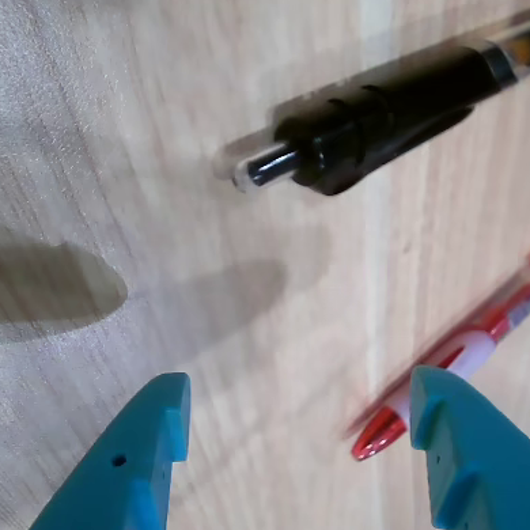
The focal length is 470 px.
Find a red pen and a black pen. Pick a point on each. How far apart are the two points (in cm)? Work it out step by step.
Red pen: at (495, 324), depth ≈ 23.2 cm
Black pen: at (412, 94), depth ≈ 12.8 cm
Difference across the image ≈ 11.4 cm
Depth difference = 23.2 - 12.8 = 10.4 cm
Straight-line distance = √(difference across the image² + depth difference²) = √(11.4² + 10.4²) = 15.4 cm
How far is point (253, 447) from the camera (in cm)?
19.1
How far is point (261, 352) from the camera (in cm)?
16.6
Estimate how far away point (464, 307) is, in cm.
22.6
